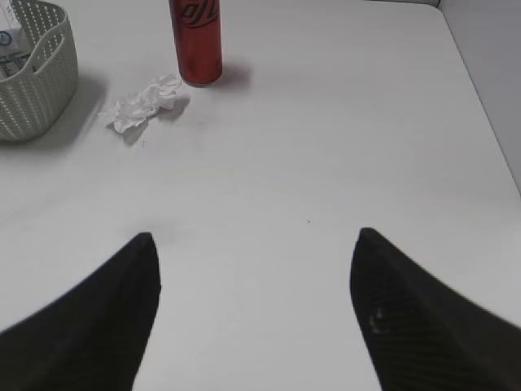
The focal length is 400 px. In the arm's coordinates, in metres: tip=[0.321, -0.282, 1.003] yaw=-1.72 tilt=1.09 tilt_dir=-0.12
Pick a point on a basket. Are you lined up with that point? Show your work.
Basket: pixel (32, 94)
Spot straight below the gripper: below the picture
Gap right in the picture ≈ -0.216 m
Gap up in the picture ≈ 0.249 m
Picture right, in the arm's axes = (cos(yaw), sin(yaw)) = (cos(-1.72), sin(-1.72)) = (-0.149, -0.989)
Picture up, in the arm's axes = (-sin(yaw), cos(yaw)) = (0.989, -0.149)
Move = gap right * picture right + gap up * picture up = -0.216 * (-0.149, -0.989) + 0.249 * (0.989, -0.149) = (0.278, 0.177) m
Goal = tip + move = (0.321, -0.282) + (0.278, 0.177) = (0.599, -0.105) m
Length of the move = sqrt(0.278^2 + 0.177^2) = 0.330 m
Lined up (within 0.02 m)? 0.330 >= 0.02, so no
